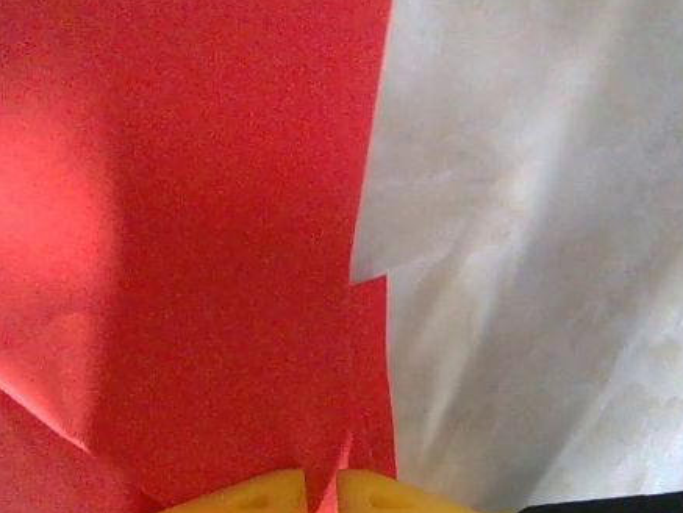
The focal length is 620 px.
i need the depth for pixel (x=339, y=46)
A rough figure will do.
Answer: Approx. 8 cm
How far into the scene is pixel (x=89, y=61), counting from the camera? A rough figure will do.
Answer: Approx. 6 cm
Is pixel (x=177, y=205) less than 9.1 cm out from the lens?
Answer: Yes
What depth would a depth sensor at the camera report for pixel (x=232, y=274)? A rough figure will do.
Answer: Approx. 7 cm
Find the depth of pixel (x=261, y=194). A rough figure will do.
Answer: Approx. 7 cm
